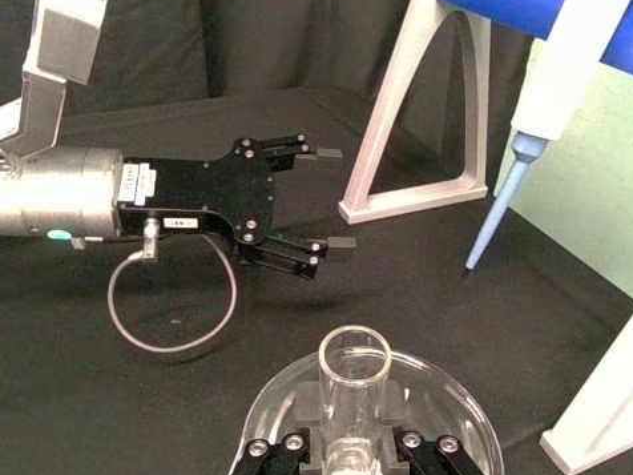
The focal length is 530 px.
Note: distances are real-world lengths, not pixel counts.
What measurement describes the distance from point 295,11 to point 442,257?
43.6 cm

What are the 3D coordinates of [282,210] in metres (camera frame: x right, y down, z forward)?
(-0.034, -0.027, 0.527)

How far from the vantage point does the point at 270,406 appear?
0.176 metres

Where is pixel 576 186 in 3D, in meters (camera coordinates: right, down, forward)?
(0.404, -0.079, 0.817)

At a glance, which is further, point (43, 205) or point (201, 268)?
point (201, 268)

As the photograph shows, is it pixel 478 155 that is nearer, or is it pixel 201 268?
pixel 201 268

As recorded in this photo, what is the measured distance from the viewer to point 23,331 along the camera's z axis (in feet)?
1.242

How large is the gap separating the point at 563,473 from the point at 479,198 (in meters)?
0.311

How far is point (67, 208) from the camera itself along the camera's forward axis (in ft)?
1.001

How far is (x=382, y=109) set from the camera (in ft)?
1.509

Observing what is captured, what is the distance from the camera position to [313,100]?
2.491ft

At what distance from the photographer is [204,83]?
2.389 ft

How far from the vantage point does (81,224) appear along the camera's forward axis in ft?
1.025

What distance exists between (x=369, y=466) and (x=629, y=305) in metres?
0.379

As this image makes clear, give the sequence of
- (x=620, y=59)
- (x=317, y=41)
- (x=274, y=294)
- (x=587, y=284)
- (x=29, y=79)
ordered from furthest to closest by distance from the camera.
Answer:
1. (x=317, y=41)
2. (x=587, y=284)
3. (x=274, y=294)
4. (x=620, y=59)
5. (x=29, y=79)

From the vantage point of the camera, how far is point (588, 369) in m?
0.381

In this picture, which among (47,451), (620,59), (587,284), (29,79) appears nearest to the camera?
(29,79)

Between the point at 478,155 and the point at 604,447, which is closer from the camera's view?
the point at 604,447

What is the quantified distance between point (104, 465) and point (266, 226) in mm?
169

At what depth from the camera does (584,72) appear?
28.2 cm

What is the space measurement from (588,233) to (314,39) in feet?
1.687

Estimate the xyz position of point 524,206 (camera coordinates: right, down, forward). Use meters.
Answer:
(0.366, -0.054, 0.926)

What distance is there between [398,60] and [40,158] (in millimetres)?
288
